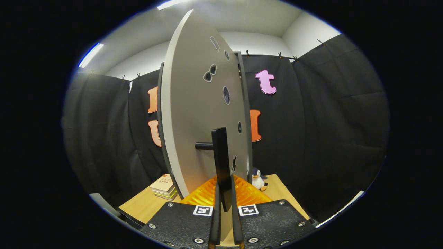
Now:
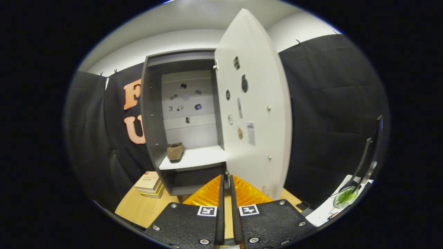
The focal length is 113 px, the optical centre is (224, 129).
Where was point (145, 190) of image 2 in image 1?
[159, 191]
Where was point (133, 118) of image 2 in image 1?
[156, 122]
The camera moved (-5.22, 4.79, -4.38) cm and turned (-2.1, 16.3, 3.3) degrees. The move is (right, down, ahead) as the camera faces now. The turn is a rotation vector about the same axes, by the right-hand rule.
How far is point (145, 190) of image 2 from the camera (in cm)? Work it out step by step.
Match in image 1: (159, 191)
Lens distortion: too large to triangulate
Depth ≈ 46.2 cm
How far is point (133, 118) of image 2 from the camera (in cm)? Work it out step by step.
Match in image 1: (156, 122)
Lens distortion: too large to triangulate
Depth ≈ 73.2 cm
